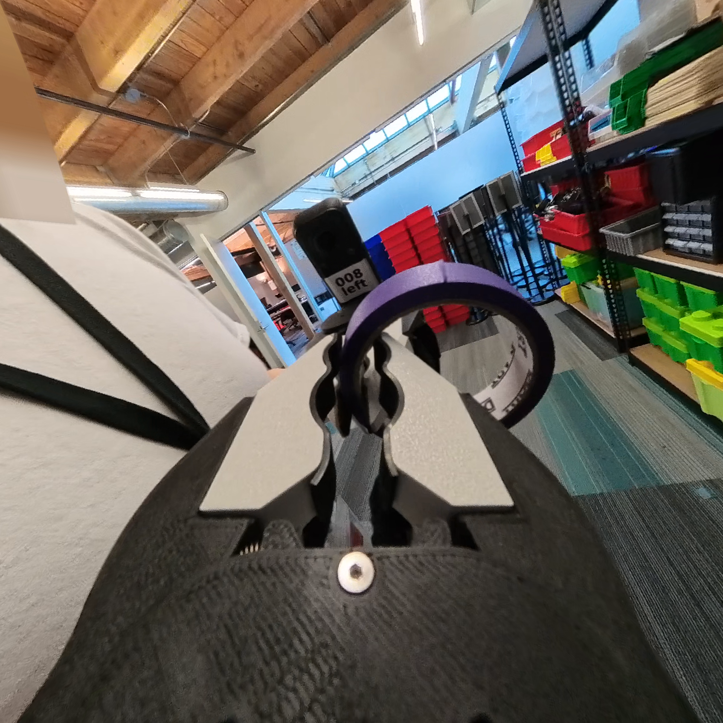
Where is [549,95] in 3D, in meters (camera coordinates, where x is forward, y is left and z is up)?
(2.650, -1.646, 2.321)

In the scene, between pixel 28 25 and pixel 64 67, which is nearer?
pixel 28 25

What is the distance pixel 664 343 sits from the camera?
4.916 feet

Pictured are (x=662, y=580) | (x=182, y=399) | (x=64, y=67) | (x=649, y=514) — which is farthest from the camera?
(x=64, y=67)

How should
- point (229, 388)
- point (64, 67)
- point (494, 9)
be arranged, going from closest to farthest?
1. point (229, 388)
2. point (64, 67)
3. point (494, 9)

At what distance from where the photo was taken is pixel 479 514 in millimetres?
63

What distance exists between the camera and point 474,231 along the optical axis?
3.222 m

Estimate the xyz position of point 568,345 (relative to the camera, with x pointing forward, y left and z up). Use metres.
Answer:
(2.161, -1.477, 0.111)

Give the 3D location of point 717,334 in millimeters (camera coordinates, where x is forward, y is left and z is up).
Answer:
(954, -1121, 83)

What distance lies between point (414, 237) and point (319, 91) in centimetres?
233.2

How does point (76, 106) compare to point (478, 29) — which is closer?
point (76, 106)

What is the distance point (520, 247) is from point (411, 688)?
3.961m

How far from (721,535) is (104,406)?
155.4 centimetres

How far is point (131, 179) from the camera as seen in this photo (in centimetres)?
364.8

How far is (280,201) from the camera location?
4.678 m

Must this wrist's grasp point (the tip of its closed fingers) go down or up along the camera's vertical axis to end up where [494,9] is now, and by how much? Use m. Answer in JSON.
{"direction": "up", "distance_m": 3.584}

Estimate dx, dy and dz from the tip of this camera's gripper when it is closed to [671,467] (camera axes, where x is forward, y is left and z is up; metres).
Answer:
(1.007, -1.189, -0.418)

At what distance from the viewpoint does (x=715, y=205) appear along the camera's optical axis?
34.73 inches

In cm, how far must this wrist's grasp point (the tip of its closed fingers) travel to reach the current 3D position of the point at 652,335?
209.7

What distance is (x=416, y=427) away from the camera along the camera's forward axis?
83 mm

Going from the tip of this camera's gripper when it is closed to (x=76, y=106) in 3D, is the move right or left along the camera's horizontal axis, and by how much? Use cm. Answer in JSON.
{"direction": "left", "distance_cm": 247.8}

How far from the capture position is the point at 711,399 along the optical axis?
1109 millimetres

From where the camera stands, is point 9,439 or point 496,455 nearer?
point 496,455

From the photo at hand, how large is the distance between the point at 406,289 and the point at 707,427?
1.807m

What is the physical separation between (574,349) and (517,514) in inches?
98.06

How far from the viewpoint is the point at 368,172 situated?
14.422 ft

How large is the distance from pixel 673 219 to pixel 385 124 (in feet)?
12.095
